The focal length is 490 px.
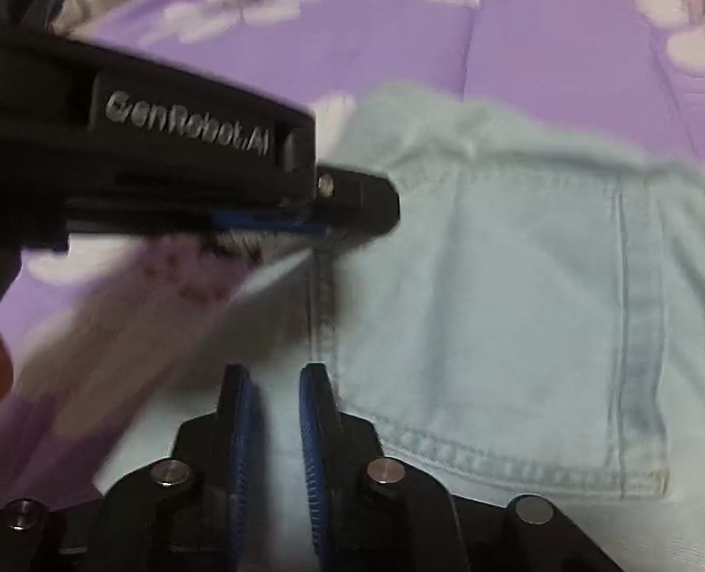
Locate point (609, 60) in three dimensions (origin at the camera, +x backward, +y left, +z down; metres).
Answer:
(-0.317, -0.211, -0.170)

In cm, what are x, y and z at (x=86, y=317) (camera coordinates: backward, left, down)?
(-19.8, 12.0, 1.6)

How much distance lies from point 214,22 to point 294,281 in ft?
1.556

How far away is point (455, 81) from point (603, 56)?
5.48 inches

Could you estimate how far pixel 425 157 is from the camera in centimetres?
17.6

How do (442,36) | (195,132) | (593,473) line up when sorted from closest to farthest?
(195,132) < (593,473) < (442,36)

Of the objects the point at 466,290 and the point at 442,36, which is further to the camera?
the point at 442,36

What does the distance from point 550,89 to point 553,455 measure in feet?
0.866

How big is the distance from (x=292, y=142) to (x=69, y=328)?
16.6 centimetres

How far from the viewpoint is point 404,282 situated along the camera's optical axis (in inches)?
5.99

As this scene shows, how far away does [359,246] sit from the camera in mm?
163

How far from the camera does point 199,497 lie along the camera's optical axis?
0.075 m

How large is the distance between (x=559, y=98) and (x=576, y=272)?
0.653 ft

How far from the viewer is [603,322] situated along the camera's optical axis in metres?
0.131

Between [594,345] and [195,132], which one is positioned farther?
[594,345]

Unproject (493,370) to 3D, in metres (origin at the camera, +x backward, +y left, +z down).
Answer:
(-0.131, -0.040, 0.024)

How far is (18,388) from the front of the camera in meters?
0.171

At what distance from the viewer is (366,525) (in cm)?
7.4

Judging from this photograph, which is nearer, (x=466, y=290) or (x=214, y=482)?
(x=214, y=482)

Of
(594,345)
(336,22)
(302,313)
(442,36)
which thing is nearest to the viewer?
(594,345)

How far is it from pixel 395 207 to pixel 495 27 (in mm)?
312

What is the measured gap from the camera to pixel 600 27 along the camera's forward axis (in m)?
0.348

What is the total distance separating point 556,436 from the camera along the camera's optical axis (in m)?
0.117
